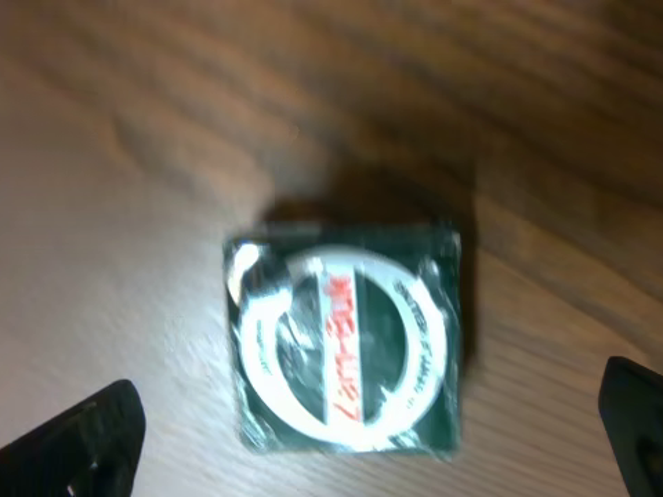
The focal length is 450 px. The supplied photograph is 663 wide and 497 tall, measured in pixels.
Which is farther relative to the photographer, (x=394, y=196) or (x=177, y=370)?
(x=177, y=370)

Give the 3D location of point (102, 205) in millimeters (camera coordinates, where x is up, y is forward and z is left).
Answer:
(14, 148, 73)

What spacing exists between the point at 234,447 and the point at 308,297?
76 mm

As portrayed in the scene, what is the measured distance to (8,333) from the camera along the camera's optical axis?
0.163 meters

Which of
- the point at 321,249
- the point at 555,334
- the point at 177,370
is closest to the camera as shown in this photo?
the point at 321,249

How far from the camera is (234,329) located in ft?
0.408

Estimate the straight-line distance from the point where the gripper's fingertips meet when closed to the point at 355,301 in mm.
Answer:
30

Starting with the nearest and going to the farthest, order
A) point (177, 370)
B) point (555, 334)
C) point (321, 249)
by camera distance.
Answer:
point (321, 249) → point (555, 334) → point (177, 370)

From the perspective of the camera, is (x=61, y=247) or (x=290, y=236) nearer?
(x=290, y=236)

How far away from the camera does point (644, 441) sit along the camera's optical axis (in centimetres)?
7.8

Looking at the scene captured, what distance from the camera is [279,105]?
0.134 meters

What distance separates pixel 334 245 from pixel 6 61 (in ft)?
0.391

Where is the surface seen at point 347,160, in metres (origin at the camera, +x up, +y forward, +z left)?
(0.026, 0.135, -0.005)

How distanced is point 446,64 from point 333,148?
4.0 centimetres

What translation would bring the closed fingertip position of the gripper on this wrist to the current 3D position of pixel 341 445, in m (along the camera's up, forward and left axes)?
(-0.021, 0.032, 0.003)

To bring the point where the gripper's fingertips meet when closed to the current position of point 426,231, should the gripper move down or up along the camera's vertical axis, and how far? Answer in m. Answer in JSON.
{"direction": "up", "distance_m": 0.039}

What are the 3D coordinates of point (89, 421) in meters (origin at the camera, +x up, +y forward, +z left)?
(-0.030, 0.080, 0.042)

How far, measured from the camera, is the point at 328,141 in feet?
0.441

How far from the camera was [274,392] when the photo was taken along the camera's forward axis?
0.415 ft

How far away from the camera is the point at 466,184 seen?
0.430 ft

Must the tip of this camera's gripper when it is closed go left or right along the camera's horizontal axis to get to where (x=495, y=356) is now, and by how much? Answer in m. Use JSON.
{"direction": "right", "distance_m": 0.047}

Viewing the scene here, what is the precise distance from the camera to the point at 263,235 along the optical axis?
0.397 feet

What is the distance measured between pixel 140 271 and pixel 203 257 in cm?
2.3

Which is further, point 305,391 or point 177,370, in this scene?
point 177,370

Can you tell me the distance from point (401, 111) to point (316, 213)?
0.129ft

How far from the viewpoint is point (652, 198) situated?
0.124 m

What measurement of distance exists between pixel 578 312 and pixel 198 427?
0.133 meters
